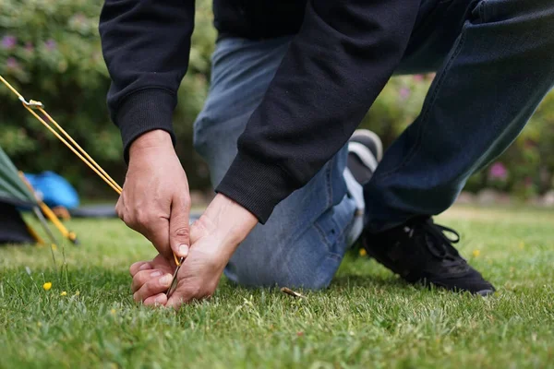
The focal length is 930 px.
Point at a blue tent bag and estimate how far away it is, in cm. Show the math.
Pixel: (54, 190)
Endpoints: (25, 173), (78, 204)
Size in pixels = sqrt((78 - 25)^2 + (204 - 173)^2) = 61 px
Real size ≈ 24.5 cm
Distance from the camera = focal length * real size / size in pixels = 930 * 24.5 / 61 = 373.5 cm
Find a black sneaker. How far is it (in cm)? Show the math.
Pixel: (426, 256)
Endpoints: (365, 232), (494, 289)
Size in pixels = sqrt((494 - 365)^2 + (289 - 232)^2) = 141 px
Real size ≈ 25.9 cm
Distance from the camera = focal length * real size / size in pixels = 930 * 25.9 / 141 = 170.8 cm
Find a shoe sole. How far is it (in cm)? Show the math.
Pixel: (427, 280)
Endpoints: (367, 255), (491, 294)
Size in pixels = sqrt((491 - 367)^2 + (294 - 255)^2) = 130 px
Real size ≈ 22.1 cm
Distance from the camera = focal length * real size / size in pixels = 930 * 22.1 / 130 = 158.1 cm
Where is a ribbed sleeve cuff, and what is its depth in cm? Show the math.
Pixel: (255, 185)
Endpoints: (225, 174), (285, 196)
Size in pixels = sqrt((285 - 225)^2 + (196 - 174)^2) = 64 px
Real size ≈ 9.6 cm
Distance from the camera = focal length * real size / size in pixels = 930 * 9.6 / 64 = 139.5 cm
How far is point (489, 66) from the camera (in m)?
1.55
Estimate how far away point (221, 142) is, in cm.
178.0
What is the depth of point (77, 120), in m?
4.55
